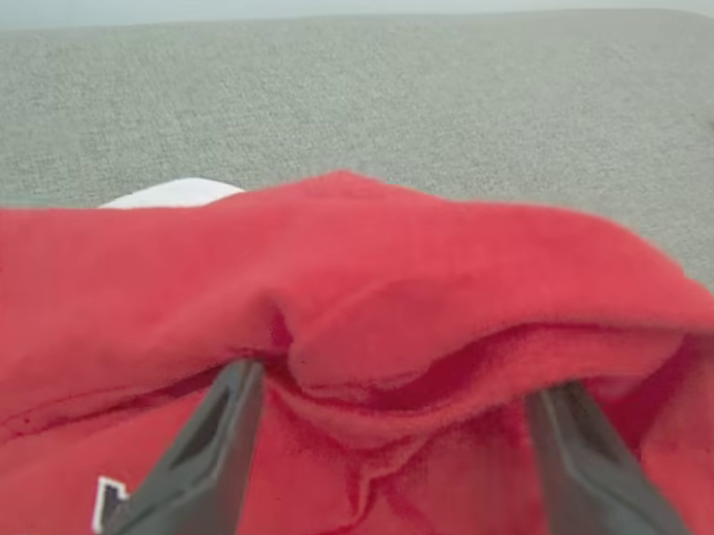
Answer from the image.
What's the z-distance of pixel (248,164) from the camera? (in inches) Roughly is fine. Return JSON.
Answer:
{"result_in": 11}
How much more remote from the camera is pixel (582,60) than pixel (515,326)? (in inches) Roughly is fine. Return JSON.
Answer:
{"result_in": 13}
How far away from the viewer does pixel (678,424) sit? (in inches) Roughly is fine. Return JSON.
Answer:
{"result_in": 4}
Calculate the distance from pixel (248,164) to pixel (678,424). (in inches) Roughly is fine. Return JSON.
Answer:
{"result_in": 8}
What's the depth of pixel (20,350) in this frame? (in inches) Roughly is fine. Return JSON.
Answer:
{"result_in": 6}
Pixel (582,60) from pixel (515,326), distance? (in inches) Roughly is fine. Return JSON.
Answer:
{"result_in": 15}
